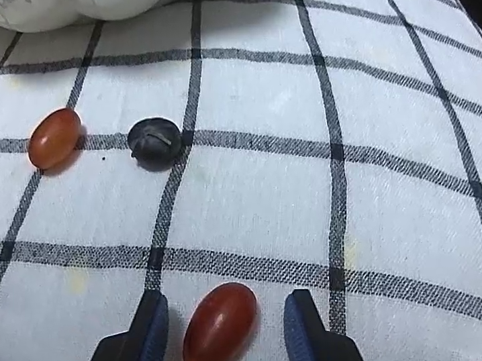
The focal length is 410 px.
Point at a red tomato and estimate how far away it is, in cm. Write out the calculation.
Location: (219, 337)
Endpoints: (192, 315), (249, 344)
Apparent span = sqrt((249 - 192)^2 + (344 - 315)^2) = 64 px
Actual span ≈ 2.0 cm
Depth = focal length * actual span / apparent span = 410 * 2.0 / 64 = 12.8 cm
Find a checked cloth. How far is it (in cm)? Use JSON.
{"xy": [388, 144], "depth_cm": 16.2}
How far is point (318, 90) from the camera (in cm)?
18.0
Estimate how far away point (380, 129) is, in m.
0.17
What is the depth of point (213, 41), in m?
0.20
